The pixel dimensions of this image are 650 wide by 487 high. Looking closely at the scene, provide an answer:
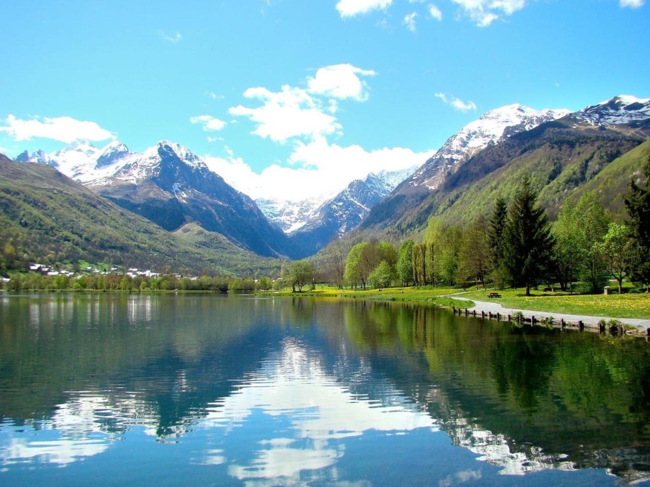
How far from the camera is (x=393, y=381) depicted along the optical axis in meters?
25.9

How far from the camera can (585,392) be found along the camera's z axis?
70.8 feet

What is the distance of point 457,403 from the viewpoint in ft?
68.6

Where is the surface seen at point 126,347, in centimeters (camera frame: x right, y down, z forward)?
(-1695, 886, 3952)

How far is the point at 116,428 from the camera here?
59.1ft

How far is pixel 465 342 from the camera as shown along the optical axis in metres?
40.1

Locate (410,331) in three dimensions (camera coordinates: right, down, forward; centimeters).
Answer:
(911, 941, 4965)

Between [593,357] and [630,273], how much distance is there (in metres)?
47.5

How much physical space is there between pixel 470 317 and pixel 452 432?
48.6 metres

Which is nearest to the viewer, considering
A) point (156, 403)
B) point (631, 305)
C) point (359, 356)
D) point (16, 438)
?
point (16, 438)

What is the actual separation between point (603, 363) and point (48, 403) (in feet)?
98.8

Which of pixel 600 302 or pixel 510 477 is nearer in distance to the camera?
pixel 510 477

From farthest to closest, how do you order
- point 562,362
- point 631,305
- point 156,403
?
point 631,305
point 562,362
point 156,403

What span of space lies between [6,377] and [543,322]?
155 ft

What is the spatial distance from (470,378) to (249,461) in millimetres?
15549

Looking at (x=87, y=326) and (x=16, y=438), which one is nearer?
(x=16, y=438)

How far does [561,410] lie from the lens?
62.8 ft

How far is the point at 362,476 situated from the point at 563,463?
19.7 feet

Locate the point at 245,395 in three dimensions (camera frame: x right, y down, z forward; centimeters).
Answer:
(-398, 765, 2331)

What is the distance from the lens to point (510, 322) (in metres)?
53.9

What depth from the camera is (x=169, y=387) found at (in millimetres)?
24685

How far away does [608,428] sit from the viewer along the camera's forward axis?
16547 millimetres

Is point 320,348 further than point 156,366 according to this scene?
Yes
